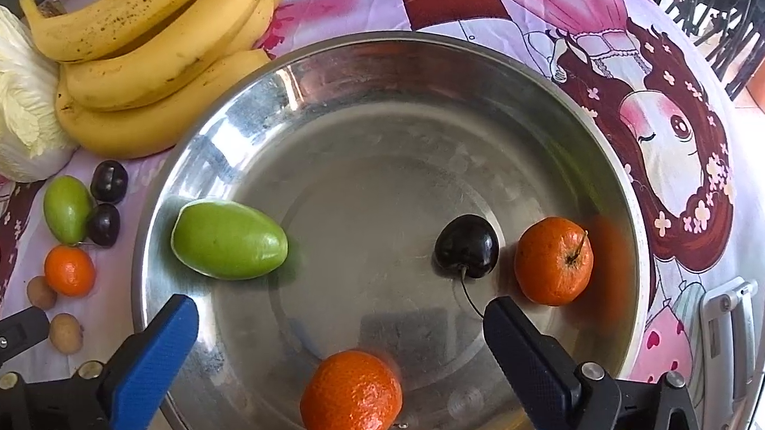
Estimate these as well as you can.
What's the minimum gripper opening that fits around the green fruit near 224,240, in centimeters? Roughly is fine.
around 4cm
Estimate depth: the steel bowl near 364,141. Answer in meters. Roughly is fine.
around 0.18m
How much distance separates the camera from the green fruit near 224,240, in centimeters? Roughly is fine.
around 14cm
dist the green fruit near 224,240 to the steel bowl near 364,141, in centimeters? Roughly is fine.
around 9cm
